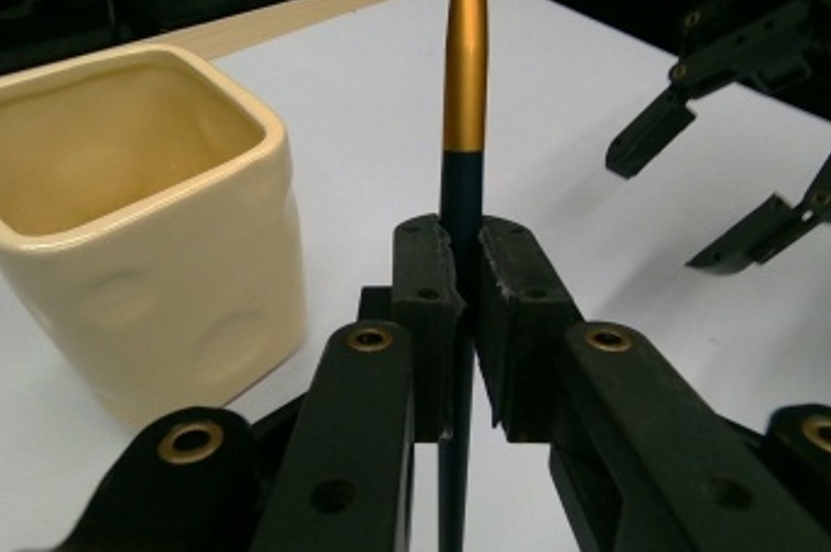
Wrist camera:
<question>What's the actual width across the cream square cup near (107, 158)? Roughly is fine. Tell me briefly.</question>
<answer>0.08 meters wide.</answer>
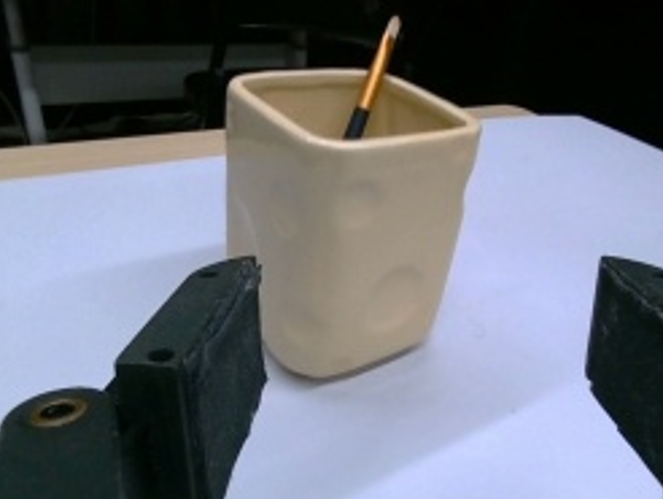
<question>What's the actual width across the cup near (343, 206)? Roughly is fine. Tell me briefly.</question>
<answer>0.10 meters wide.</answer>
